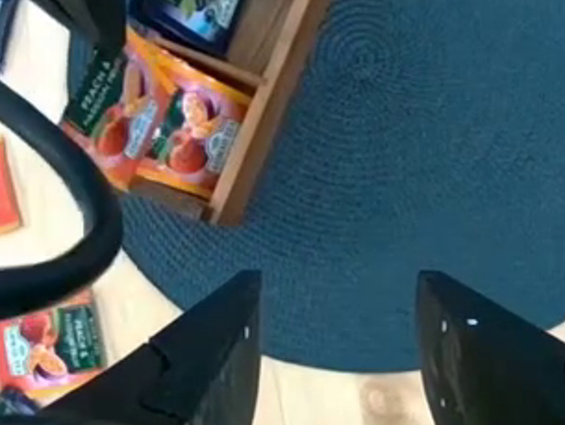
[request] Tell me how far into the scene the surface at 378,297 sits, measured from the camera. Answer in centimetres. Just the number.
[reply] 36.2
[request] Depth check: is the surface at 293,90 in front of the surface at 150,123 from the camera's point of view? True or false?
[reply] False
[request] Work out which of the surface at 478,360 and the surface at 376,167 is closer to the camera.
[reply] surface at 478,360
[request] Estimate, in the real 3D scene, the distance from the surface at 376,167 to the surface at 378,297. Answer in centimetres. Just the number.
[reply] 7.8
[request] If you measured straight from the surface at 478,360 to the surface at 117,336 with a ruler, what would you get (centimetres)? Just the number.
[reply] 34.0
